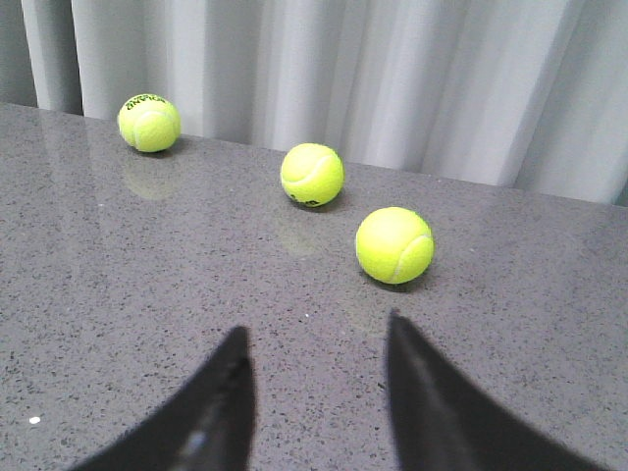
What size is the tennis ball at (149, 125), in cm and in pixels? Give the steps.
Physical size ≈ 6.4 cm
Opposite edges: (149, 94), (149, 151)
Apparent size = 151 - 94 = 57 px
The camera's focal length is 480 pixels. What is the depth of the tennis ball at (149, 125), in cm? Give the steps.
Depth = focal length × physical size / apparent size = 480 × 6.4 / 57 = 53.9 cm
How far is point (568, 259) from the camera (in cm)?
50.4
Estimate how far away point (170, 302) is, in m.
0.37
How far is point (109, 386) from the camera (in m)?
0.30
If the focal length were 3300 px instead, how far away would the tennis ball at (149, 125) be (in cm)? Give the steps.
Depth = focal length × physical size / apparent size = 3300 × 6.4 / 57 = 370.5 cm
